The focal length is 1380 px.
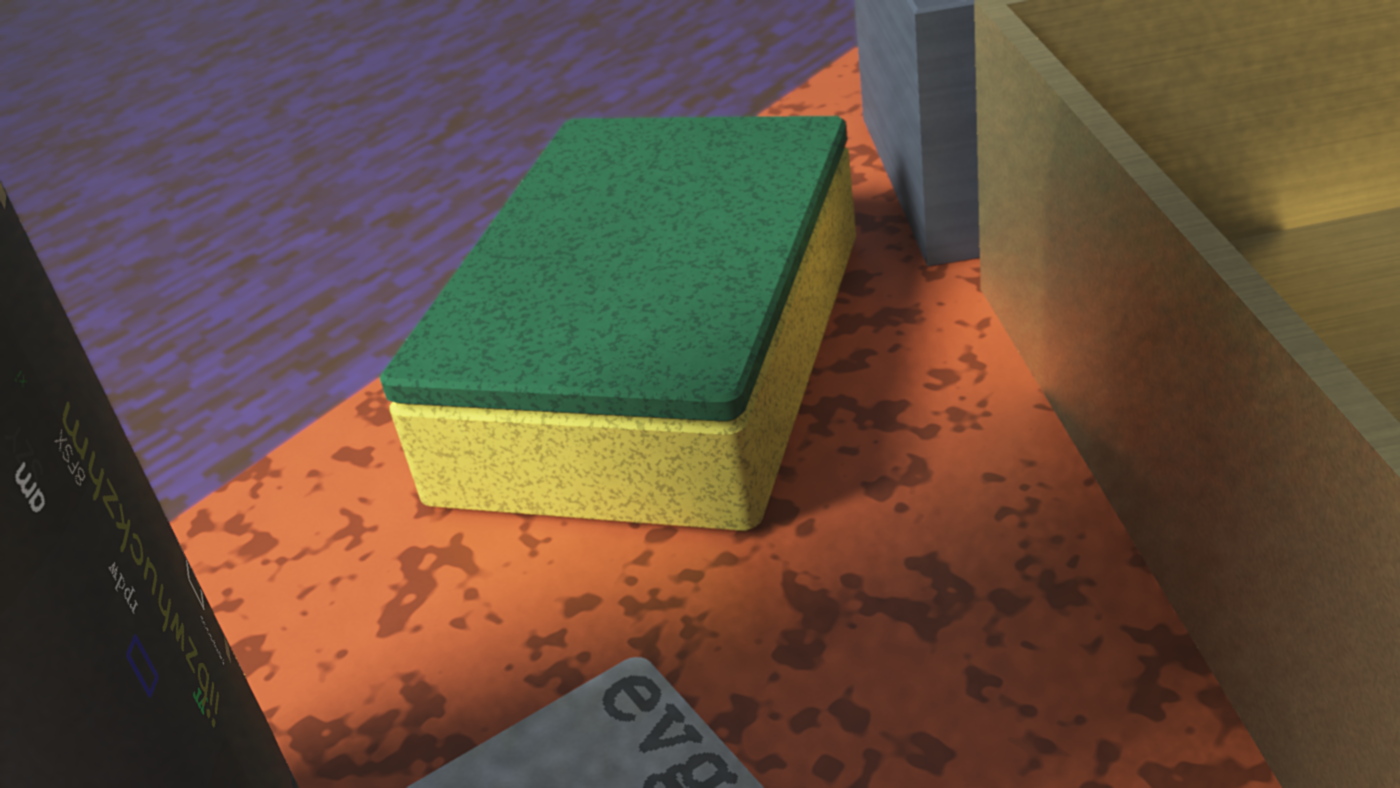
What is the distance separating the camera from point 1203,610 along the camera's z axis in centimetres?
21.2

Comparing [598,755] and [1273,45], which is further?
[1273,45]

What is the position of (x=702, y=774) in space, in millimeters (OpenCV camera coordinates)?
(0, 58, 211)

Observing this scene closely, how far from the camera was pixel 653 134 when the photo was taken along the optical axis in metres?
0.32

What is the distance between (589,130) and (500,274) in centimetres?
6.3

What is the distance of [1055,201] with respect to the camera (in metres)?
0.24

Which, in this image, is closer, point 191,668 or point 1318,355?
point 191,668

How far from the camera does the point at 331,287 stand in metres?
1.75

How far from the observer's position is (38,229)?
6.605ft

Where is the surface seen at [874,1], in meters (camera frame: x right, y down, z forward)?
(0.042, -0.093, 0.328)

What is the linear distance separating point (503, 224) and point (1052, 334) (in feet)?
0.38

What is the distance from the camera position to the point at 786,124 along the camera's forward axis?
1.028 ft

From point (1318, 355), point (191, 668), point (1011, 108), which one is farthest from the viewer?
point (1011, 108)

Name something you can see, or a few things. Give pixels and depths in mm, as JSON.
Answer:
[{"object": "sponge", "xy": [633, 324], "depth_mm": 256}]

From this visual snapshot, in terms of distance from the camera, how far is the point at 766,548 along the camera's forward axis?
25.0 cm

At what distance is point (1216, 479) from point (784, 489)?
0.09 meters

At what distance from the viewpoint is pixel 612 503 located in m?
0.26

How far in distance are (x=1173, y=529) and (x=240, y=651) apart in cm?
16.2
